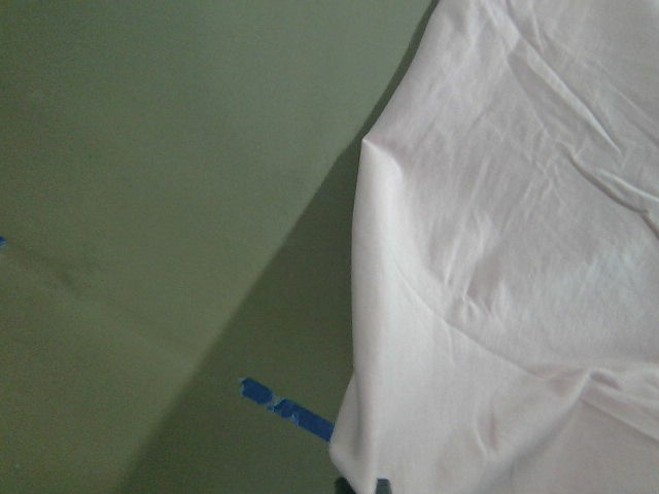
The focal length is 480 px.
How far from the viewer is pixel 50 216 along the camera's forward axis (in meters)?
0.260

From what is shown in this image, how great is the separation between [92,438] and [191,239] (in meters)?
0.122

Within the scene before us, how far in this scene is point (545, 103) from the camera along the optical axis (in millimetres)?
285

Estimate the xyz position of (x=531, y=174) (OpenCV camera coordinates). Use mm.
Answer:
(119, -45, 283)

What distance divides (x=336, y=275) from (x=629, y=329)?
0.599 ft

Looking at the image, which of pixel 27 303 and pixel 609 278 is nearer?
pixel 27 303

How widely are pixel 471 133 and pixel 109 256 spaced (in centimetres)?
21.7

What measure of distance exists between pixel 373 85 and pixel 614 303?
19.4 centimetres

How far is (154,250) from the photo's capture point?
0.869ft

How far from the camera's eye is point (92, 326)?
0.857ft

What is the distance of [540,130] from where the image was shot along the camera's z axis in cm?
28.4

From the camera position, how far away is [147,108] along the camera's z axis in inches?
10.36

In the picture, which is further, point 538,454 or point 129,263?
point 538,454

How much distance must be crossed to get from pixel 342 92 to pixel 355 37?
0.032 m

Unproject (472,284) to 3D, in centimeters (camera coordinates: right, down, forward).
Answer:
(8.2, 2.0, 27.6)

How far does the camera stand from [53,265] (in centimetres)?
25.9

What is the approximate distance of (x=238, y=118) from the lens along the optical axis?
0.268 metres

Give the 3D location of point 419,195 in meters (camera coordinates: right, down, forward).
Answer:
(0.052, -0.032, 0.277)

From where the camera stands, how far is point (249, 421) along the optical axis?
27.1cm

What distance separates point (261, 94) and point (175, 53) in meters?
0.051
